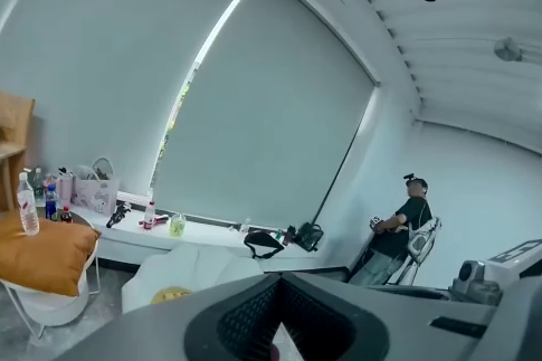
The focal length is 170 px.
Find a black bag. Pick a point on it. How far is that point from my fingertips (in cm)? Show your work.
Where the fingertips would meet: at (288, 272), depth ≈ 11.0 cm
Black bag: at (263, 239), depth ≈ 158.4 cm
Ahead = object depth - fingertip depth = 158.4 - 11.0 = 147.4 cm
Right of the fingertips ≈ -13.7 cm
Down from the fingertips ≈ 38.0 cm
Straight-line distance = sqrt(ahead^2 + right^2 + down^2) = sqrt(147.4^2 + (-13.7)^2 + 38.0^2) = 152.8 cm
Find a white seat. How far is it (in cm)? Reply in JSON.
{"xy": [190, 267], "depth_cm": 98.9}
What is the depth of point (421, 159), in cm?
217.7
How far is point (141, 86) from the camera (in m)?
0.808
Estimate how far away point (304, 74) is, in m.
1.302
